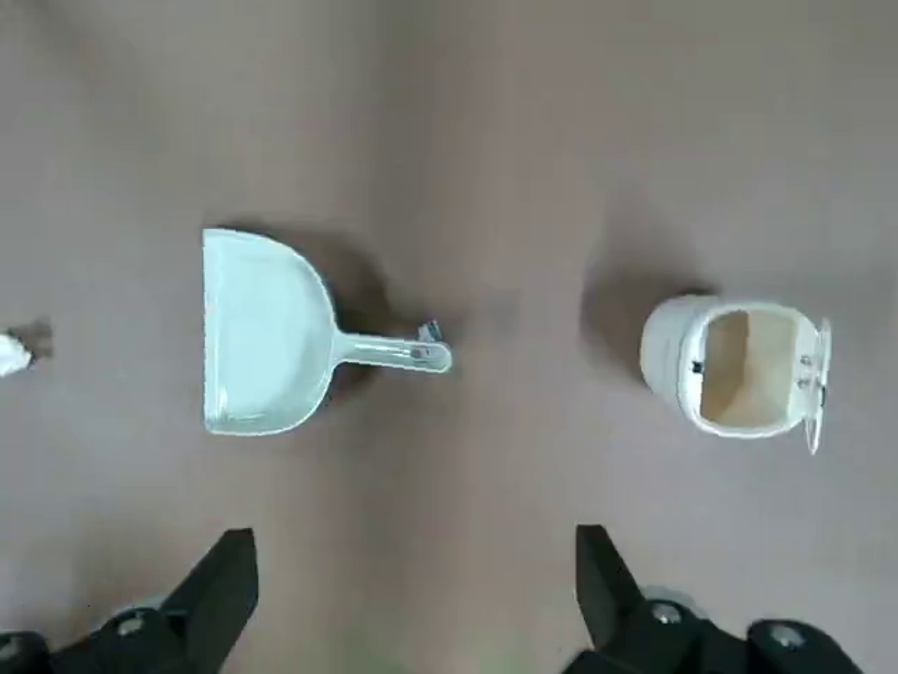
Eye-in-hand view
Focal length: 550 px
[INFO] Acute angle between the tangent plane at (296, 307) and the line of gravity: 71 deg
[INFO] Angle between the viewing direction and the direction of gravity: 9 deg
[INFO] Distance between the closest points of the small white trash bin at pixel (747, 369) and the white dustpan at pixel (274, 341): 21 centimetres
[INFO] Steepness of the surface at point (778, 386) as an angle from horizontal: 85 deg
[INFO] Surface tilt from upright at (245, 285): 84 deg
